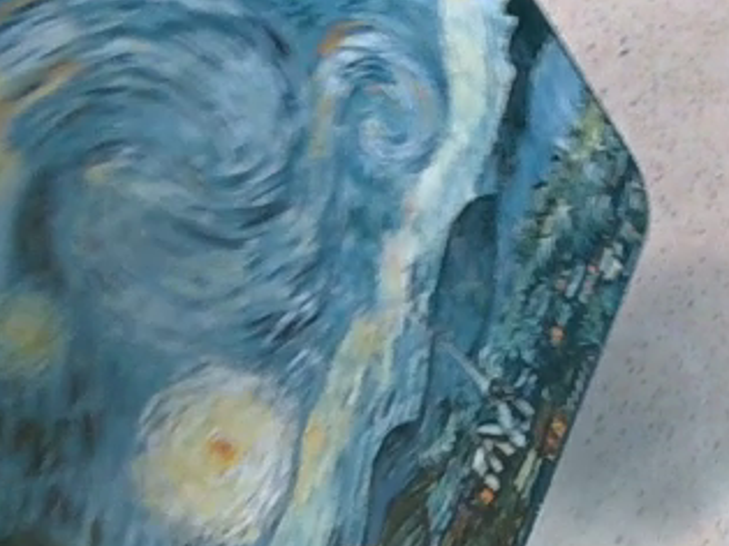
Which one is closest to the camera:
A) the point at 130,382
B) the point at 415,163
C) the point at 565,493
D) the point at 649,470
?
the point at 130,382

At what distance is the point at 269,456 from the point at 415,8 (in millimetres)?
79

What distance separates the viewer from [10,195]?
105 millimetres

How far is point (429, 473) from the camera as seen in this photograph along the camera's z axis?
5.58 inches

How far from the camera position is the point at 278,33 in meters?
0.13

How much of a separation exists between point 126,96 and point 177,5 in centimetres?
1.6

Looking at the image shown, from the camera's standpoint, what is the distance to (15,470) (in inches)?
3.99

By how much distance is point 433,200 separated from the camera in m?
0.15

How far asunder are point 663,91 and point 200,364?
29.5 centimetres

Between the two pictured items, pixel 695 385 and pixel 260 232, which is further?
pixel 695 385

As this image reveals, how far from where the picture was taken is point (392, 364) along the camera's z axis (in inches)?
5.49

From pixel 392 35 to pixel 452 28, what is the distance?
0.01m

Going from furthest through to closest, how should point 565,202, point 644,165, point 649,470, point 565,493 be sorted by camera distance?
point 644,165
point 649,470
point 565,493
point 565,202

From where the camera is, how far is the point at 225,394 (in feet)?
0.39

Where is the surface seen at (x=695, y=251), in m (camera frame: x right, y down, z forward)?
(0.137, -0.009, 0.361)

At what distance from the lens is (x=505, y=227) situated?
0.529ft

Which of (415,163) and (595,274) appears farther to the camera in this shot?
(595,274)

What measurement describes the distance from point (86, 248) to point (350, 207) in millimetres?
42

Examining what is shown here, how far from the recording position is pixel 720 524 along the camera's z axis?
34.6 centimetres

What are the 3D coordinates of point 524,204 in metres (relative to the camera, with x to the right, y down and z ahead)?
(0.030, -0.013, 0.166)

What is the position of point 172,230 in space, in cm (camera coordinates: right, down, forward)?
(-2.4, -0.5, 11.8)

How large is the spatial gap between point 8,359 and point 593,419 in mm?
231

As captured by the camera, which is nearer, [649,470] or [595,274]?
[595,274]
